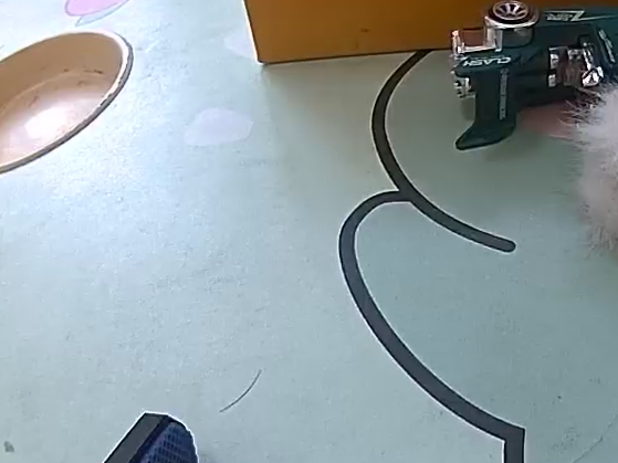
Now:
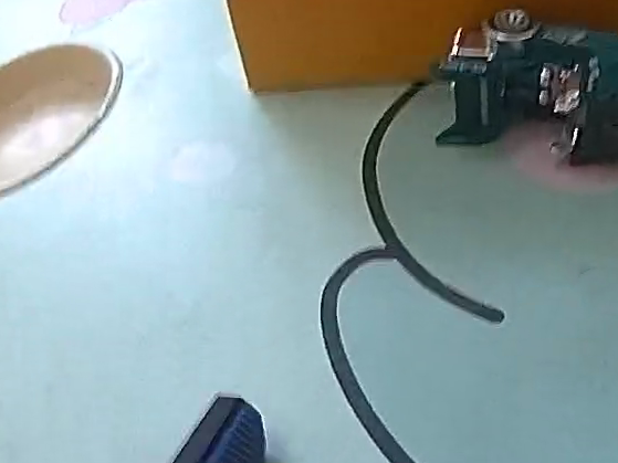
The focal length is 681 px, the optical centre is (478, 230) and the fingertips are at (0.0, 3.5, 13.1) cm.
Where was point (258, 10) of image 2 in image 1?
out of view
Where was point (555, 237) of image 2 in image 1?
[560, 177]
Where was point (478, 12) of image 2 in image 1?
out of view
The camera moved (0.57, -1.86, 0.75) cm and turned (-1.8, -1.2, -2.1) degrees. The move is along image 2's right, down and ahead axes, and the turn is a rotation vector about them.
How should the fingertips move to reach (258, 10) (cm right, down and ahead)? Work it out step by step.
Same point in image 1: out of view, so can't triangulate
Depth ≈ 16.6 cm
Right of the camera ≈ -5.8 cm
Down from the camera ≈ -5.8 cm
From the fingertips = (right, down, depth) - fingertips = (-5.8, -5.8, 16.6) - (0.0, 3.5, 13.1) = (-5.8, -9.3, 3.5) cm
Would closing now pinch that exact spot? no
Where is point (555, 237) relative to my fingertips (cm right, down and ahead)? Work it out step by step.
Same point in image 1: (560, 177)
Lens distortion: small
Without the rotation = (560, 177) rotated by (1.8, 1.2, 2.1) degrees = (577, 159)
Disparity in y = 159 - 237 = -78 px
Pixels from centre = 159 - 230 = -71 px
Depth = (focal length · move down - pixels from centre · move ahead) / disparity = (681 · (-1.86) - (-71) · 0.75) / (-78) = (-1266.66 - (-53.25)) / (-78) = -1213.41 / (-78) = 15.6 cm
Right of the camera = (x - centre x) · depth / focal length = (555 - 478) · 15.6 / 681 = 1.8 cm
Down from the camera = (y - centre y) · depth / focal length = (237 - 230) · 15.6 / 681 = 0.2 cm
From the fingertips = (right, down, depth) - fingertips = (1.8, 0.2, 15.6) - (0.0, 3.5, 13.1) = (1.8, -3.3, 2.5) cm
Would closing now pinch that exact spot? no
